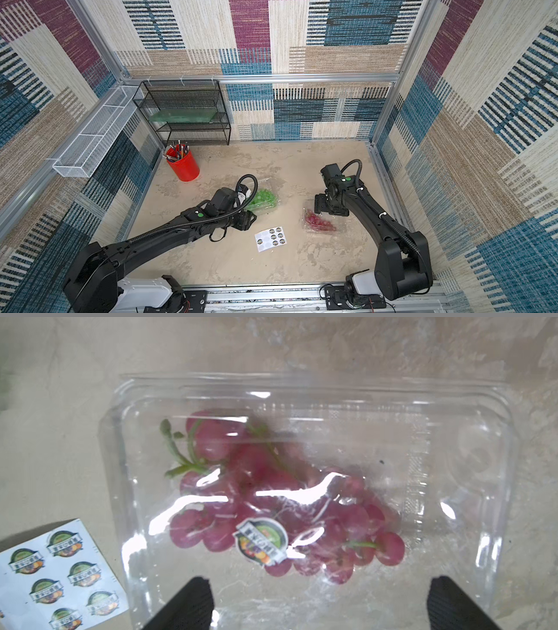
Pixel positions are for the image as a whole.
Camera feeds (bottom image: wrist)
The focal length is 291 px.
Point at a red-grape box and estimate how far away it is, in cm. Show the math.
Position in the image: (470, 490)
Edge pixels: (113, 517), (504, 535)
Size in the image = √((504 − 113)² + (535 − 517)²) = 391 px
True size ≈ 27.1 cm
Distance from the camera = focal length × true size ÷ size in the image = 291 × 27.1 ÷ 391 = 20.2 cm
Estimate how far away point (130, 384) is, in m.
0.182
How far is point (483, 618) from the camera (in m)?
0.074
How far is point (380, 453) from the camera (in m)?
0.185
